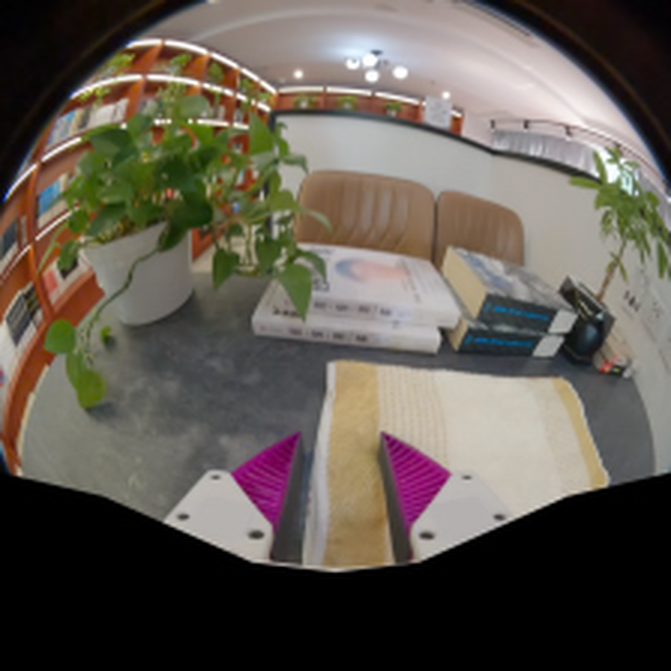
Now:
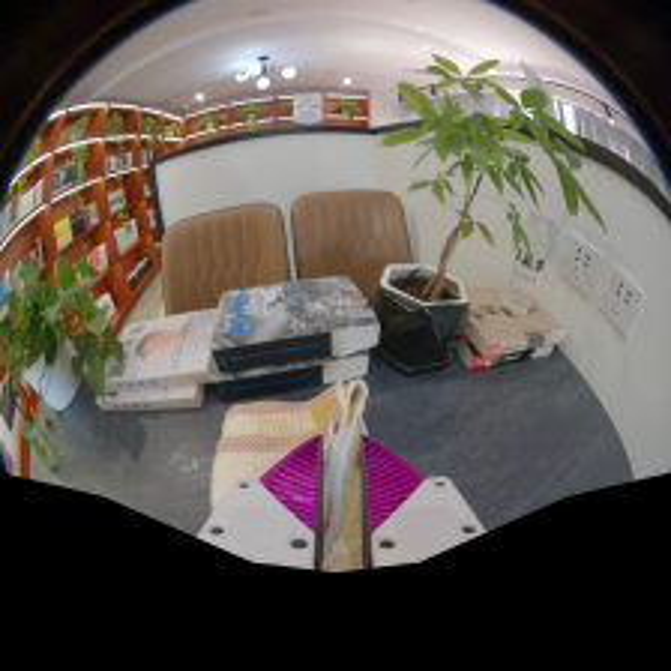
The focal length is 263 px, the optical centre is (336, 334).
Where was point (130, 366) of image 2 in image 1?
[337, 286]
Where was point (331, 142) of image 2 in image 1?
[455, 149]
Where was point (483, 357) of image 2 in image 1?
[607, 364]
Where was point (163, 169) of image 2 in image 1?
[284, 121]
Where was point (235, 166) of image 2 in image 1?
[363, 141]
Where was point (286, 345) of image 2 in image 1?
[534, 310]
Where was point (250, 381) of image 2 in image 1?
[495, 336]
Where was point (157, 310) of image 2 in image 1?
hidden
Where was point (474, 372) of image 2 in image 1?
[600, 374]
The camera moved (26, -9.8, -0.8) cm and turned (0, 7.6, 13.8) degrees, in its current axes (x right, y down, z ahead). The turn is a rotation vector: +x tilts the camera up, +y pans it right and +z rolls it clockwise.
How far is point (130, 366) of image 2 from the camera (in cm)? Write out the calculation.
Match in image 1: (337, 286)
Lens distortion: too large to triangulate
Depth by eye ≈ 29.9 cm
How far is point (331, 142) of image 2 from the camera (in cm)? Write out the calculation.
Match in image 1: (455, 149)
Lens distortion: too large to triangulate
Depth by eye ≈ 102.9 cm
